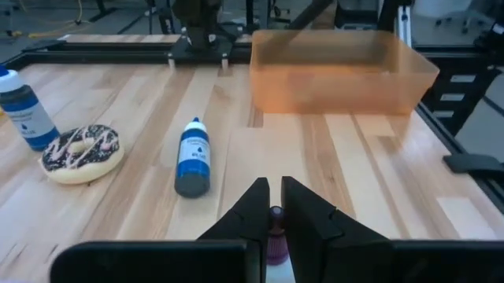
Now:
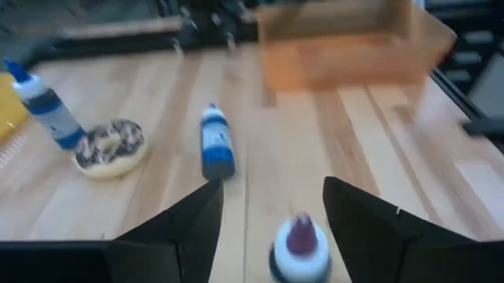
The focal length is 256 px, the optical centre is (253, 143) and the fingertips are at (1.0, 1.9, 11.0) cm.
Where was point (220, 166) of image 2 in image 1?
[193, 181]
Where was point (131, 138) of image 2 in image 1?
[104, 144]
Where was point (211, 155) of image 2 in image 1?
[185, 169]
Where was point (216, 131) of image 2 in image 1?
[195, 145]
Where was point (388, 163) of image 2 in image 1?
[369, 191]
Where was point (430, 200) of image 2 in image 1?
[408, 232]
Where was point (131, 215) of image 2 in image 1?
[92, 226]
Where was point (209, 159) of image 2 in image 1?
[182, 173]
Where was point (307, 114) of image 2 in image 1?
[292, 136]
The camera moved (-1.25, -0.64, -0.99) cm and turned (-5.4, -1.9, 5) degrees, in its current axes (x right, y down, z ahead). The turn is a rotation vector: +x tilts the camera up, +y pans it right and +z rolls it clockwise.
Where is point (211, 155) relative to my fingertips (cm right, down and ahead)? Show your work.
Same point in image 1: (185, 169)
Lens distortion: small
Corrected for the turn = (185, 169) rotated by (5.4, 1.9, -5) degrees = (196, 150)
Disparity in x = 196 - 211 = -15 px
Pixels from centre = 196 - 253 = -57 px
Depth = (focal length * move right - pixels from centre * move ahead) / disparity = (256 * (-1.25) - (-57) * (-0.99)) / (-15) = (-320 - 56.43) / (-15) = -376.43 / (-15) = 25.1 cm
Right of the camera = (x - centre x) * depth / focal length = (211 - 253) * 25.1 / 256 = -4.1 cm
Down from the camera = (y - centre y) * depth / focal length = (155 - 143) * 25.1 / 256 = 1.2 cm
From the fingertips = (right, down, depth) - fingertips = (-4.1, 1.2, 25.1) - (1.0, 1.9, 11.0) = (-5.1, -0.7, 14.1) cm
Between the fingers? no
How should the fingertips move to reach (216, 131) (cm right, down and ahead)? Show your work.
Same point in image 1: (195, 145)
Lens distortion: small
Corrected for the turn = (195, 145) rotated by (5.4, 1.9, -5) degrees = (203, 126)
Disparity in x = 203 - 216 = -13 px
Pixels from centre = 203 - 253 = -50 px
Depth = (focal length * move right - pixels from centre * move ahead) / disparity = (256 * (-1.25) - (-50) * (-0.99)) / (-13) = (-320 - 49.5) / (-13) = -369.5 / (-13) = 28.4 cm
Right of the camera = (x - centre x) * depth / focal length = (216 - 253) * 28.4 / 256 = -4.1 cm
Down from the camera = (y - centre y) * depth / focal length = (131 - 143) * 28.4 / 256 = -1.3 cm
From the fingertips = (right, down, depth) - fingertips = (-4.1, -1.3, 28.4) - (1.0, 1.9, 11.0) = (-5.1, -3.2, 17.4) cm
Between the fingers? no
